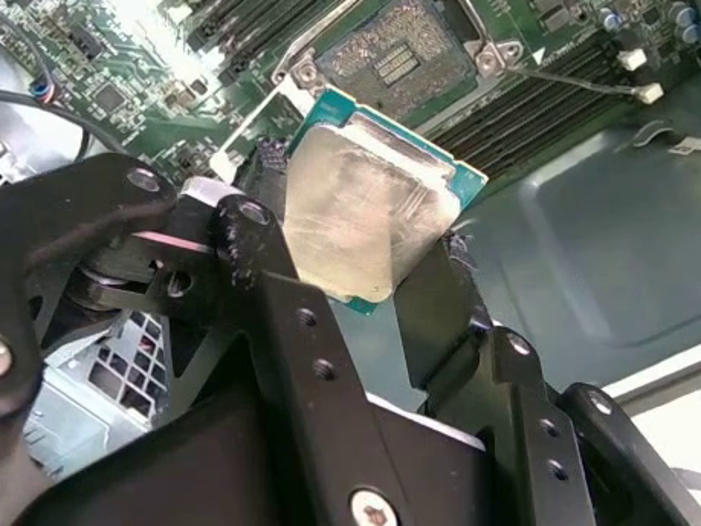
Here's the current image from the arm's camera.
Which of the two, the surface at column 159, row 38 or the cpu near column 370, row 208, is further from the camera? The farther one is the surface at column 159, row 38.
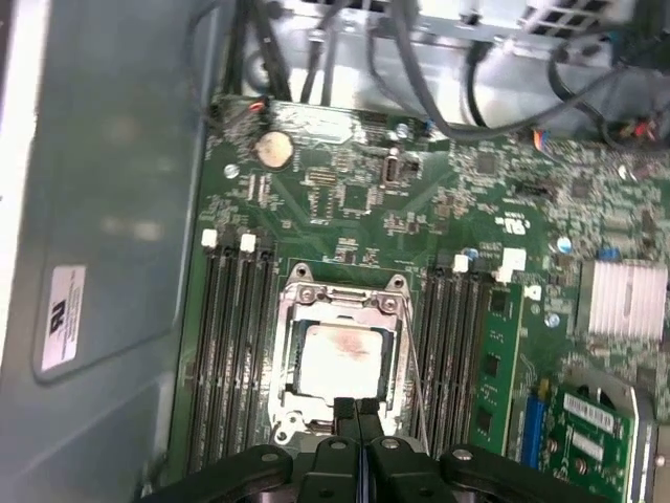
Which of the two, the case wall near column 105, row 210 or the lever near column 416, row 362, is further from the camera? The farther one is the lever.
